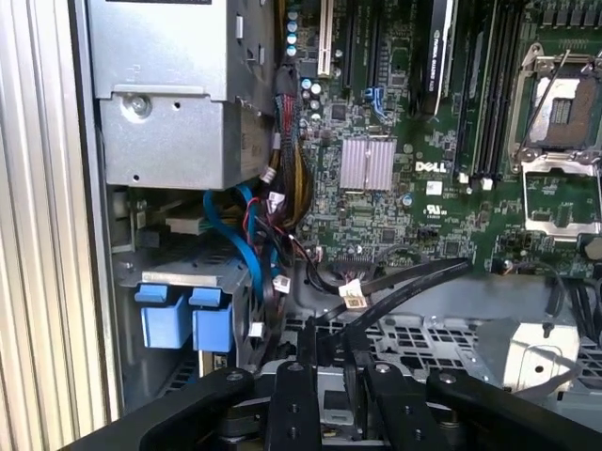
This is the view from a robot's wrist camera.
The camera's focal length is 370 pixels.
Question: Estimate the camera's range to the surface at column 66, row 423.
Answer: 21.9 cm

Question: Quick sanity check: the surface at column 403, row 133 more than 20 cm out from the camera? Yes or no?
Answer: Yes

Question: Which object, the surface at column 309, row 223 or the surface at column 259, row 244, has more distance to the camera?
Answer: The surface at column 309, row 223

